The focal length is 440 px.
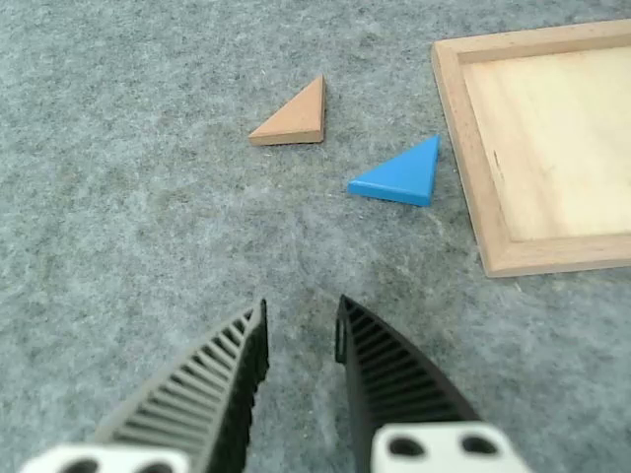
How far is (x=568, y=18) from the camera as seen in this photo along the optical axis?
0.757ft

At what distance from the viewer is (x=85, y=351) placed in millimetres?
175

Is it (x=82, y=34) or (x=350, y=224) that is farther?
(x=82, y=34)

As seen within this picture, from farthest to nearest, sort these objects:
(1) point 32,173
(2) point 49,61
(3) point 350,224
(2) point 49,61, (1) point 32,173, (3) point 350,224

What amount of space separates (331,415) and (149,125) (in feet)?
0.532

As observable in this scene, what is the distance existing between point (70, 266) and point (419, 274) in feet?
0.483

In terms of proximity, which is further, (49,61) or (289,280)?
(49,61)

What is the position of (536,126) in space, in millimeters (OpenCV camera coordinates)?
(101, -50, 200)

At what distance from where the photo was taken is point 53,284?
189 mm

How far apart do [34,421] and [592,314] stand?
20.9 centimetres

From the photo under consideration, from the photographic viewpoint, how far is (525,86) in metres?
0.211

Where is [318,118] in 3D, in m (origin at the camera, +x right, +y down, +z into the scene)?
(0.003, -0.054, 0.202)

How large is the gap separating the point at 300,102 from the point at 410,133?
53mm

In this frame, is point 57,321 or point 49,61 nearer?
point 57,321

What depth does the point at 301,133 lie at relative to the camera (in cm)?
20.2

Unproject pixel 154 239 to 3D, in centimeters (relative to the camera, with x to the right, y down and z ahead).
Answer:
(-6.9, 0.1, 19.4)

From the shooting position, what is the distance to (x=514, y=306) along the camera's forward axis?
16.8 centimetres

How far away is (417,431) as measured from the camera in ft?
0.250

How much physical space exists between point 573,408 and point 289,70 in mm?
194

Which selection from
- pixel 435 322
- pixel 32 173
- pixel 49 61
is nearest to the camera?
pixel 435 322

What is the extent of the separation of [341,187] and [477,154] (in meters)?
0.061

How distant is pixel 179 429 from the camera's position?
82 millimetres

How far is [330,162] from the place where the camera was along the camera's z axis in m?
0.205
